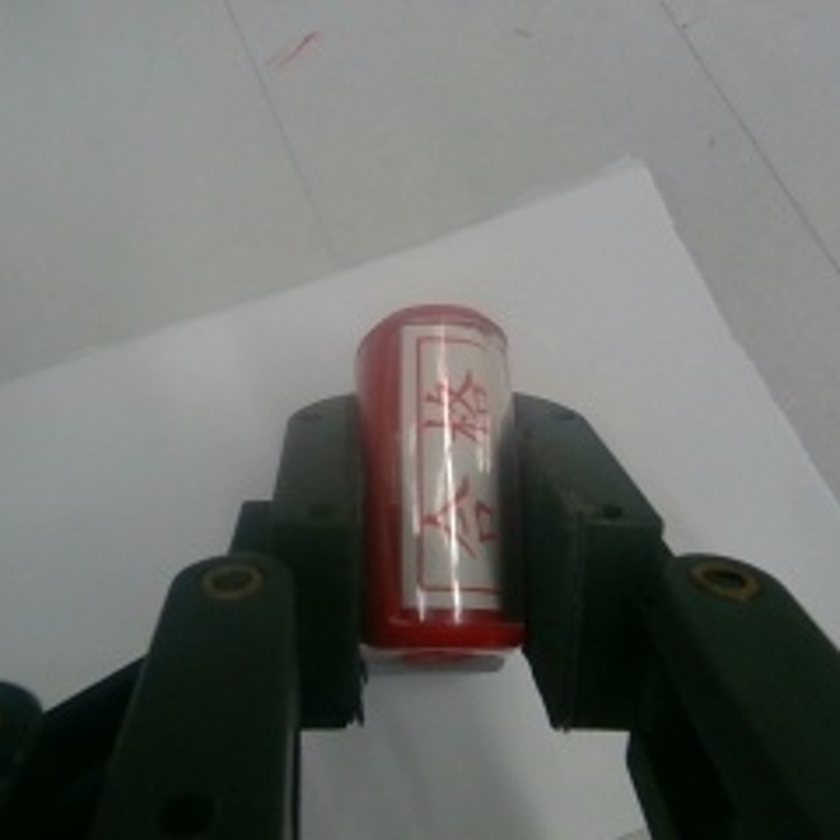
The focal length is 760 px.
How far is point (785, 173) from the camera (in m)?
0.156
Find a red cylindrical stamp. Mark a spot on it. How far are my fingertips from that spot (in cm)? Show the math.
Where the fingertips would meet: pixel (422, 463), depth ≈ 11.2 cm
Red cylindrical stamp: pixel (432, 355), depth ≈ 9.7 cm
Ahead = object depth - fingertip depth = 9.7 - 11.2 = -1.5 cm
Right of the fingertips ≈ 0.0 cm
Down from the fingertips ≈ -1.5 cm
Distance = √(ahead² + right² + down²) = √((-1.5)² + 0.0² + (-1.5)²) = 2.1 cm
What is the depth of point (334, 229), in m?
0.152
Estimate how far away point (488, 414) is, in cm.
9.5
